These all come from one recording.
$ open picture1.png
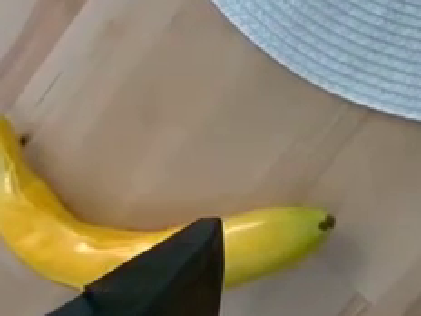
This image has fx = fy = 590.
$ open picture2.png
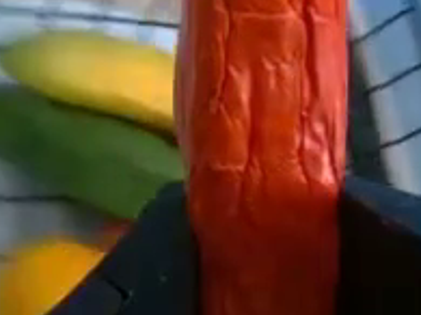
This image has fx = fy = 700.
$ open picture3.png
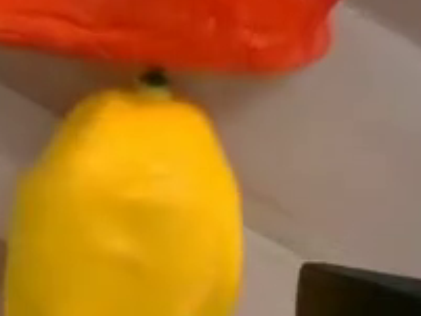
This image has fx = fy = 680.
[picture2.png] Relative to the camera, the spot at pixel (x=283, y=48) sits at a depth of eight centimetres.
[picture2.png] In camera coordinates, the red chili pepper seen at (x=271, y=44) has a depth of eight centimetres.
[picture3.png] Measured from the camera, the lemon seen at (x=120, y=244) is twelve centimetres away.
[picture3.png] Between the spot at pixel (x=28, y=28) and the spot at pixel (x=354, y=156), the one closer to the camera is the spot at pixel (x=28, y=28).
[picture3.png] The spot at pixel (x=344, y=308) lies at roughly ten centimetres from the camera.
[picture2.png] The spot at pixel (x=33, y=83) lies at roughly thirty-three centimetres from the camera.
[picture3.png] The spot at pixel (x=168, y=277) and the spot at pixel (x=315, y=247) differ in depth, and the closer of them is the spot at pixel (x=168, y=277).
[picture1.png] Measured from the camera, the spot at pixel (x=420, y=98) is twenty-eight centimetres away.
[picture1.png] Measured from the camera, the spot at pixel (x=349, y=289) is thirty centimetres away.
